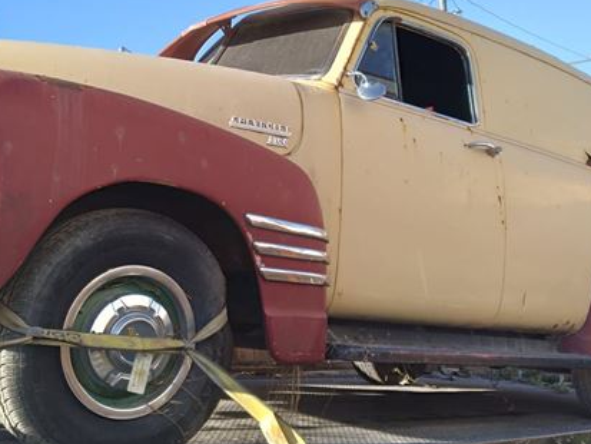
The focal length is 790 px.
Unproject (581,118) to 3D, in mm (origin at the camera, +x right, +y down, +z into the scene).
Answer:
(1701, -620, 4855)

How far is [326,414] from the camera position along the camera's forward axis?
12.6 ft

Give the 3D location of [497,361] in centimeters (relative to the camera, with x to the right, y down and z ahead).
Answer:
(95, 66, 385)

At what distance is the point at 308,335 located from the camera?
113 inches

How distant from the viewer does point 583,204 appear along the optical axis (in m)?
4.54

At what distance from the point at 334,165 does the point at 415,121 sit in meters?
0.63

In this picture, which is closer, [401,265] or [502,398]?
[401,265]

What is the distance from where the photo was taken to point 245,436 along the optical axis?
3.01 m

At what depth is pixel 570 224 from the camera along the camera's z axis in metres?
4.43

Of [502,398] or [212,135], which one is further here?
[502,398]

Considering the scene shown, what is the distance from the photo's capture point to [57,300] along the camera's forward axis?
2279 millimetres

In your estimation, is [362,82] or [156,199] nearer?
[156,199]

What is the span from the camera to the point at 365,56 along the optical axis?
3.54 m

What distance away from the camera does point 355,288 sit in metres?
3.27

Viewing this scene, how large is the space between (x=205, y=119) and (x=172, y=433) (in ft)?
3.55

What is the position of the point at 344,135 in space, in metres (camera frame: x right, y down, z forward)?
(0.20, -0.35, 3.25)

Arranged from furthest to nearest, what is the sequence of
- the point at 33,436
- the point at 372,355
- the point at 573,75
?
the point at 573,75
the point at 372,355
the point at 33,436

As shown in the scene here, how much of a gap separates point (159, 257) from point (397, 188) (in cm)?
131

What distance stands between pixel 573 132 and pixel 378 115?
5.91 ft

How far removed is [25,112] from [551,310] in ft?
10.00

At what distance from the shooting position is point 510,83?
436 centimetres

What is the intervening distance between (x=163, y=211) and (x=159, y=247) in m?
0.27

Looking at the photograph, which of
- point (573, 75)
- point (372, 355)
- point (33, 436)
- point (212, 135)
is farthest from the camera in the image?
point (573, 75)
